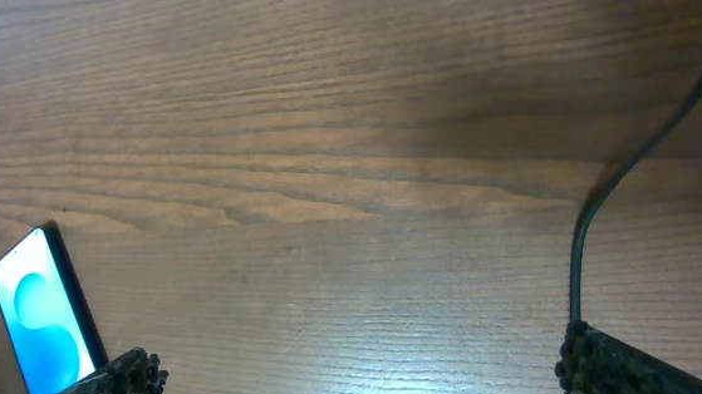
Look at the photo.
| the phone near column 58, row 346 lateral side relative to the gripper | Left |
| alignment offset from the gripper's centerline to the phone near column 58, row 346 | 21 cm left; 14 cm down |
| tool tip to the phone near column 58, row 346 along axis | 16 cm |
